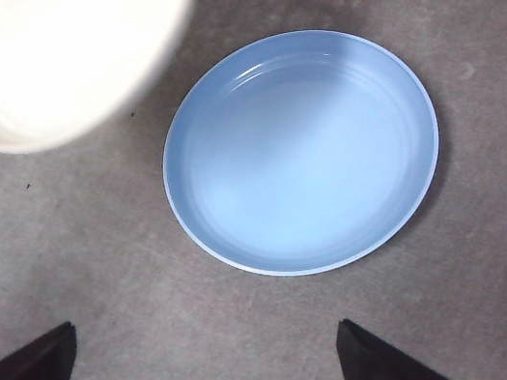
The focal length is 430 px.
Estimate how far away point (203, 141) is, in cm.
36.9
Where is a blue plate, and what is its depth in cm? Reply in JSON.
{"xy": [302, 145], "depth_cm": 34.6}
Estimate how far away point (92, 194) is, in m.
0.393
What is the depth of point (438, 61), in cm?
33.8
